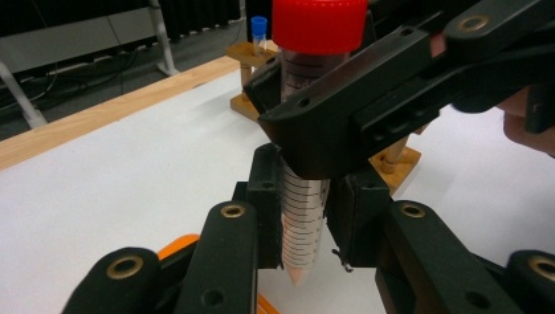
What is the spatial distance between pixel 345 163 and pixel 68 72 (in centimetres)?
226.6

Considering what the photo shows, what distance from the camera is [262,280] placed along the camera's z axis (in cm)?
22.4

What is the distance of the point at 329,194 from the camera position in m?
0.09

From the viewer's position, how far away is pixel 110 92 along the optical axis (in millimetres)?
1660

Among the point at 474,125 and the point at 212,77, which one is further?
the point at 212,77

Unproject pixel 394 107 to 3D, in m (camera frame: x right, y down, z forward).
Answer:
(0.027, -0.011, 0.065)

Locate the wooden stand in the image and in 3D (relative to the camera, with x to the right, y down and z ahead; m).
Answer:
(388,162), at (0.111, 0.005, 0.287)

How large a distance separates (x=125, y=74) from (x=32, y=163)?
174.6 cm

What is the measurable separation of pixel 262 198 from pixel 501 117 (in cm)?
45.5

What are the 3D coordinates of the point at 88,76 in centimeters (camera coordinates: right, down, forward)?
(-118.4, -50.5, 178.9)

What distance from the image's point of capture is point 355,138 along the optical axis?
0.237 ft

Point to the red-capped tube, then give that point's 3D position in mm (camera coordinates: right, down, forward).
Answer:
[302,196], at (8, 13, 91)

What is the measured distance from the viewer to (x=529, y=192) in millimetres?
293

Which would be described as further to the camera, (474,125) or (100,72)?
(100,72)

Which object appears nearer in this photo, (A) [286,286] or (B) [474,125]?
(A) [286,286]

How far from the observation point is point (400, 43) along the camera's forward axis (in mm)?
63

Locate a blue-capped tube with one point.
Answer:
(260,31)

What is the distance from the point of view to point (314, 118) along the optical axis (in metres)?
0.07

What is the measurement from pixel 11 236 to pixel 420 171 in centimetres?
39.8

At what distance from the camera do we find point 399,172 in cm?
29.3
